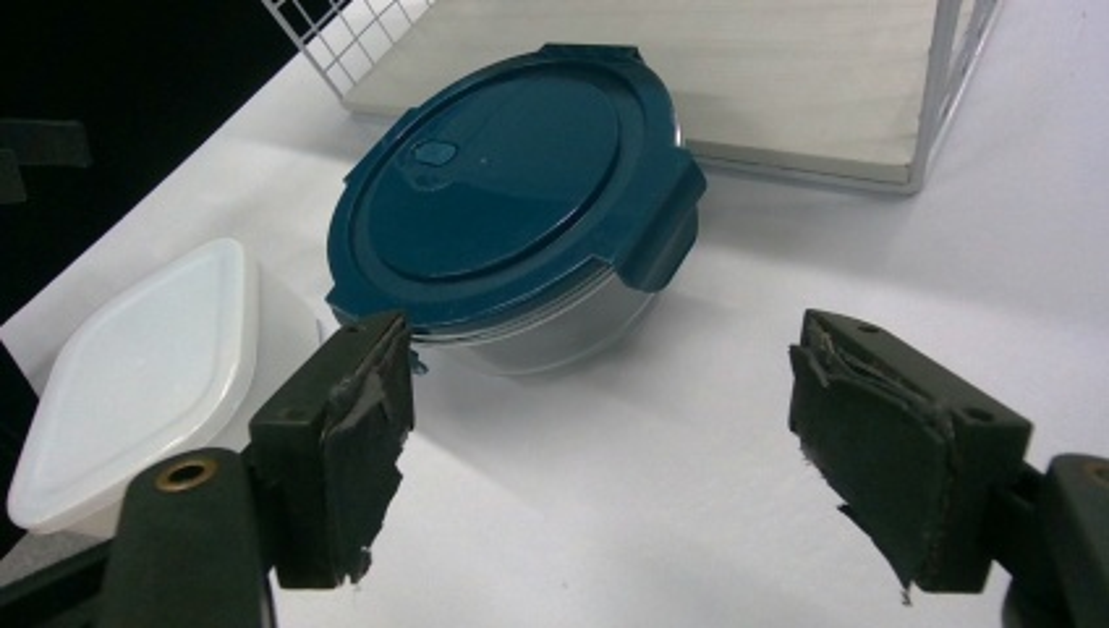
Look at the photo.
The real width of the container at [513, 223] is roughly 0.139 m.
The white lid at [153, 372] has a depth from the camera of 0.239 m.
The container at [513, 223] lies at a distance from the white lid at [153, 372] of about 0.172 m.
